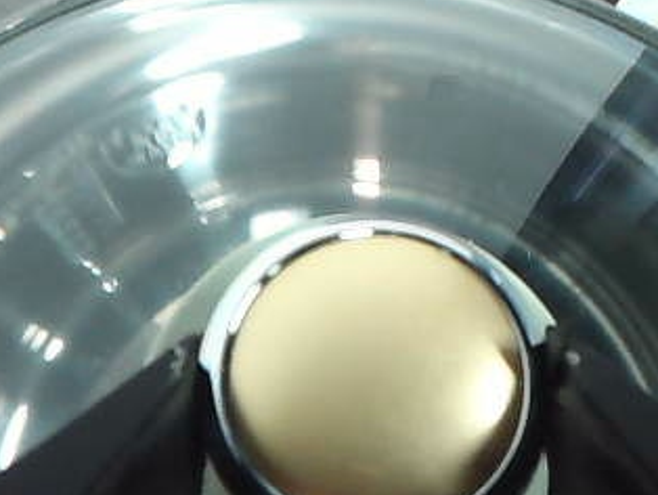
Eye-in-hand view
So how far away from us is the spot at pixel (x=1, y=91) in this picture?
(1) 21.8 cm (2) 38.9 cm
1
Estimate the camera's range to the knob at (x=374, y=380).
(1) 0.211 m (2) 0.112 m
2
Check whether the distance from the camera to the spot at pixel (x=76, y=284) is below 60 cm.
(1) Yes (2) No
1
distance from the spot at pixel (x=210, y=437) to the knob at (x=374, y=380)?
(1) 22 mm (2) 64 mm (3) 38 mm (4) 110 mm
1
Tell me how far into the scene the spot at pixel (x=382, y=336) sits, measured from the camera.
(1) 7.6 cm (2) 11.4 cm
2
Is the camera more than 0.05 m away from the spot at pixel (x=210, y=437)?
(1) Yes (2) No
1
